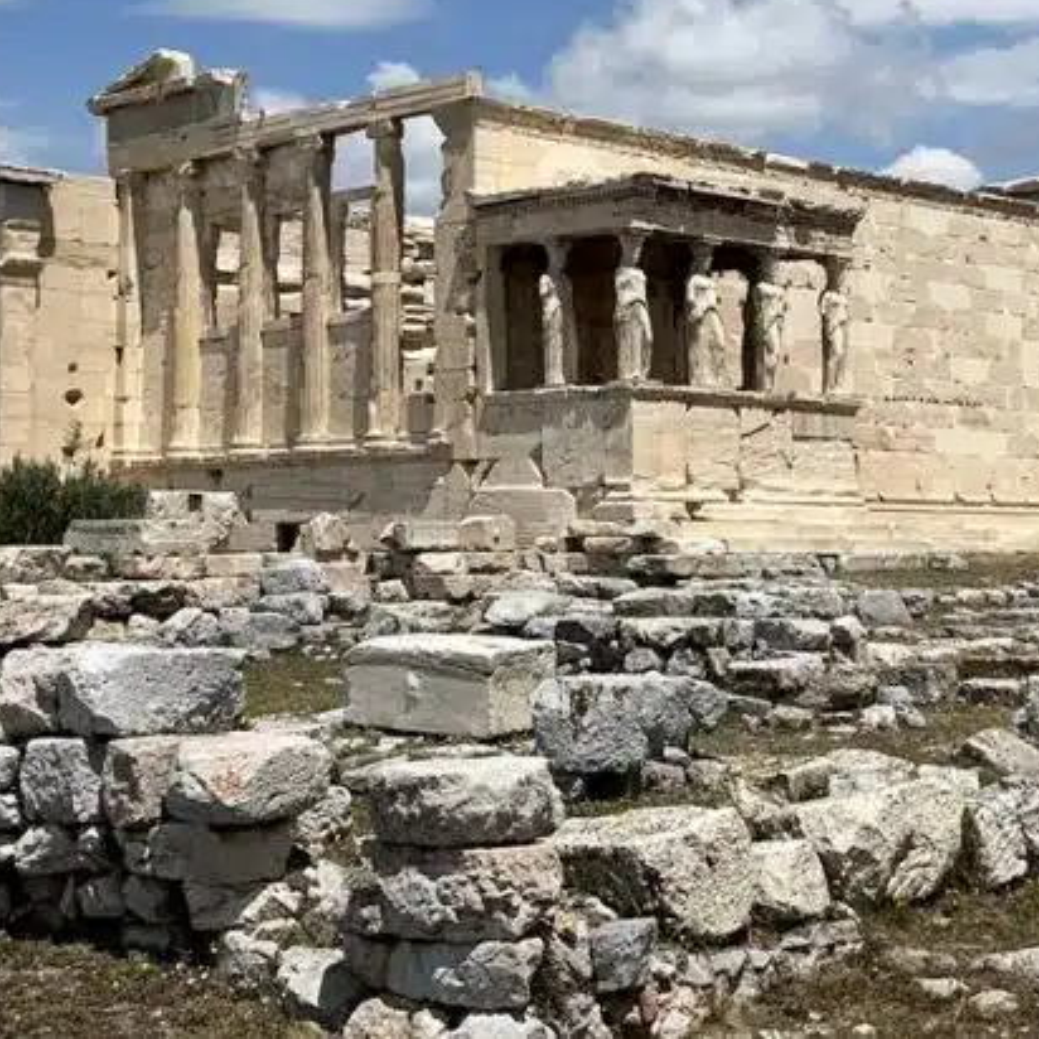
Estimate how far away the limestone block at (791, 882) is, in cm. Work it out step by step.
Edge pixels: (791, 839), (791, 924)
Physical size ≈ 27.8 cm
Size in the image = 924 − 839 = 85 px
Focal length ≈ 2200 px
Depth = focal length × physical size ÷ size in the image = 2200 × 27.8 ÷ 85 = 719.5 cm
